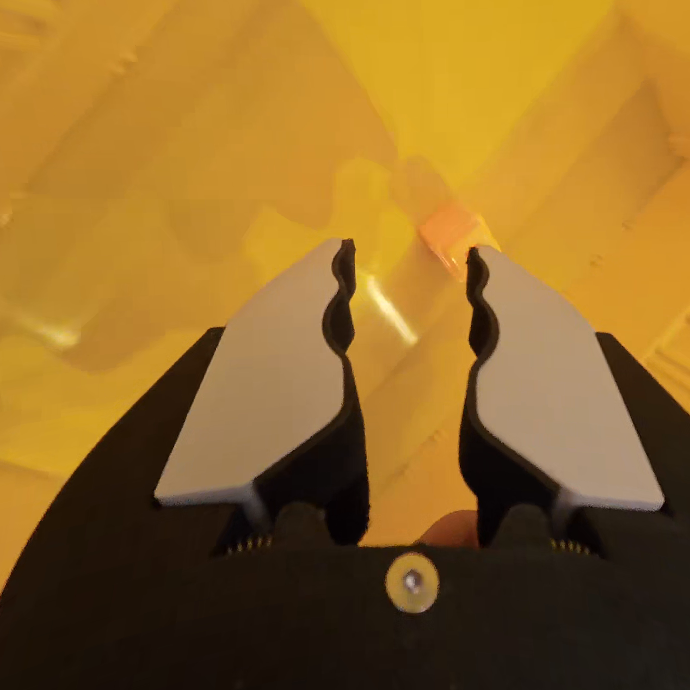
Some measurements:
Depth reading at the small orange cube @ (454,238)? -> 15.3 cm
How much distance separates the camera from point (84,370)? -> 16.2 cm
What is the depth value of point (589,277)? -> 18.9 cm
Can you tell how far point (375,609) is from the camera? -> 5.2 cm
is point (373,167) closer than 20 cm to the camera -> yes
